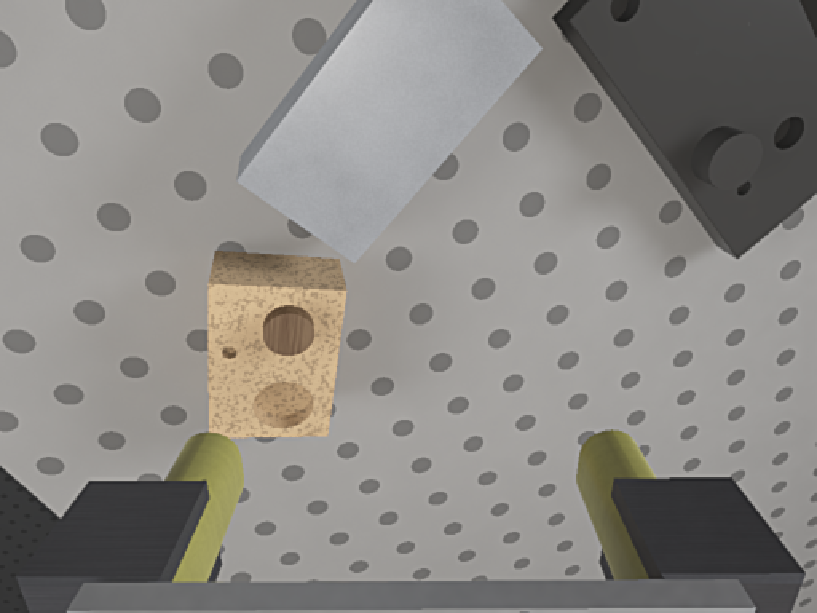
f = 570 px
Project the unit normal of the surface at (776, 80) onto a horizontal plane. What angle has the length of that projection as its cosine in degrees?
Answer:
90
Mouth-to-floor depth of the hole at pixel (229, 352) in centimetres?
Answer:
0.5
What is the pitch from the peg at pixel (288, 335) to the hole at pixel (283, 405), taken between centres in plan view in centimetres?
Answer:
4.5
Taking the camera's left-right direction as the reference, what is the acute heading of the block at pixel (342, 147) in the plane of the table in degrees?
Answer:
48
